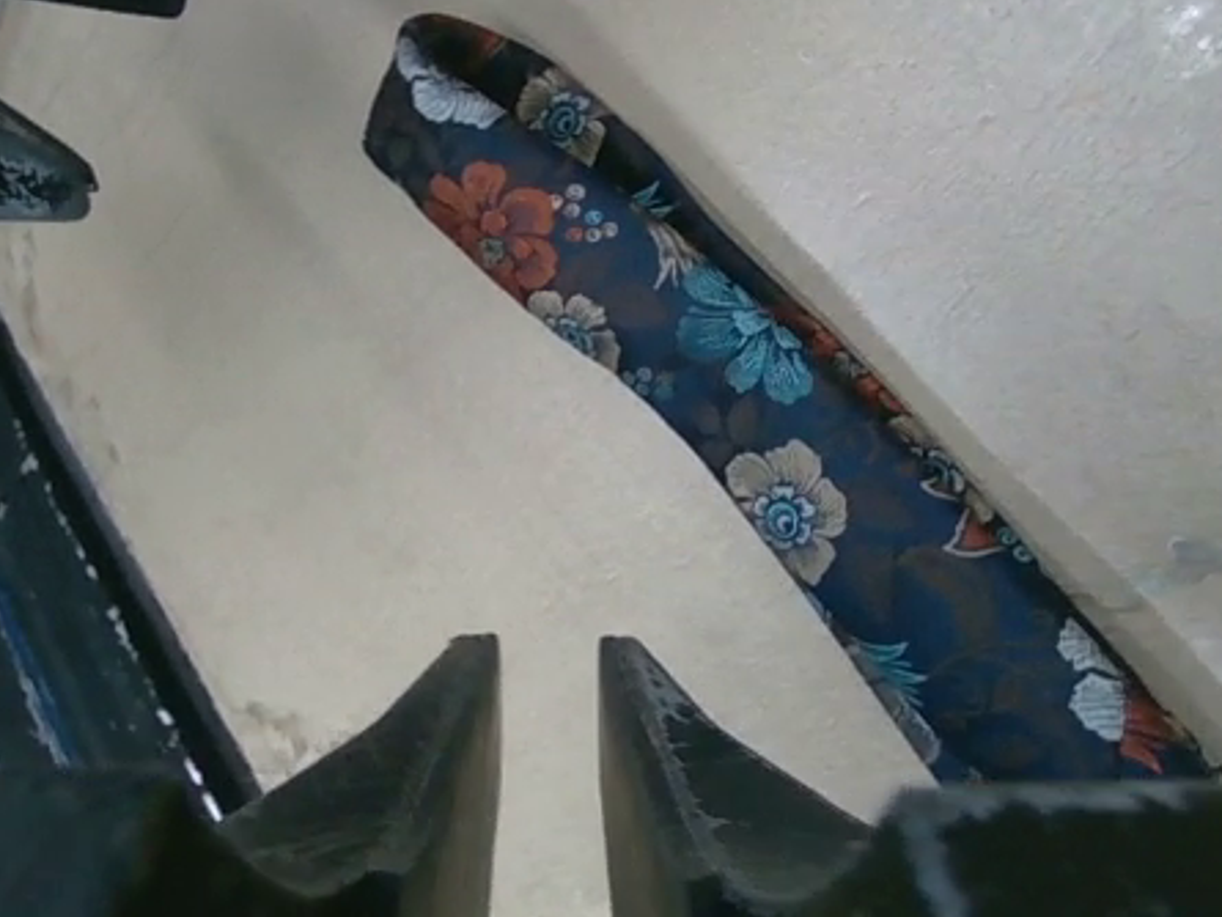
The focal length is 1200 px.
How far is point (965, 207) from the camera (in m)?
0.19
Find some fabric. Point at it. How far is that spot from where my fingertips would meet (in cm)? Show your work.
Where the fingertips would meet: at (540, 645), depth ≈ 14.6 cm
Fabric: at (534, 177), depth ≈ 21.7 cm
Forward = object depth - fingertip depth = 21.7 - 14.6 = 7.1 cm
Right of the fingertips ≈ -0.2 cm
Down from the fingertips ≈ -6.8 cm
Straight-line distance = sqrt(forward^2 + right^2 + down^2) = sqrt(7.1^2 + (-0.2)^2 + (-6.8)^2) = 9.8 cm
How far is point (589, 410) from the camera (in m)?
0.25
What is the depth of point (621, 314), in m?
0.21
